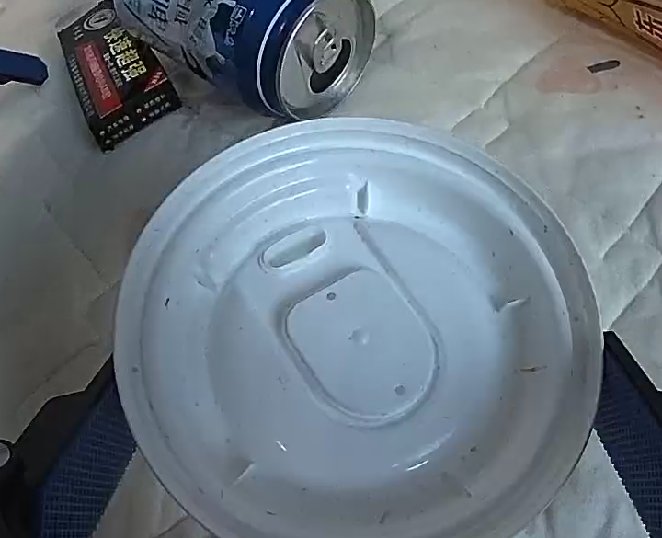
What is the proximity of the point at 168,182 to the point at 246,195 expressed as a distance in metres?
0.130

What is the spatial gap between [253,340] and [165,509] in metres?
0.093

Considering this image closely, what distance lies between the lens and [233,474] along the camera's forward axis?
0.101 m

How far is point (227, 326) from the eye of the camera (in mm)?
109

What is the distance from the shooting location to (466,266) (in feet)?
0.361

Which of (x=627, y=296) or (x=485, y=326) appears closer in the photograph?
(x=485, y=326)

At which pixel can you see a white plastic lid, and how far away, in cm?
(359, 370), 10.7 cm

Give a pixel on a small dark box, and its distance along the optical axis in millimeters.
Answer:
(118, 85), 240 millimeters

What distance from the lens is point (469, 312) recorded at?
0.357 feet

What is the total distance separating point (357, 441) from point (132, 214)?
159 millimetres

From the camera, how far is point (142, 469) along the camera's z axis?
17.3 centimetres

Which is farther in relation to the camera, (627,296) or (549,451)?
(627,296)

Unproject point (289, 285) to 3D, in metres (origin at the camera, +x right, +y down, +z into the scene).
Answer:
(-0.008, 0.003, 0.111)

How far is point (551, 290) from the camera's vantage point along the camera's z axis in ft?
0.351

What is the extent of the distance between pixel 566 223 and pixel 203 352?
124mm

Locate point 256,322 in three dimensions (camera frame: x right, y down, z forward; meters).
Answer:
(-0.015, 0.011, 0.110)

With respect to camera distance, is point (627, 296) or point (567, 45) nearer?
point (627, 296)

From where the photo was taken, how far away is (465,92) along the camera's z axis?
210 millimetres

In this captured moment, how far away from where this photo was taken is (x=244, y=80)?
194mm
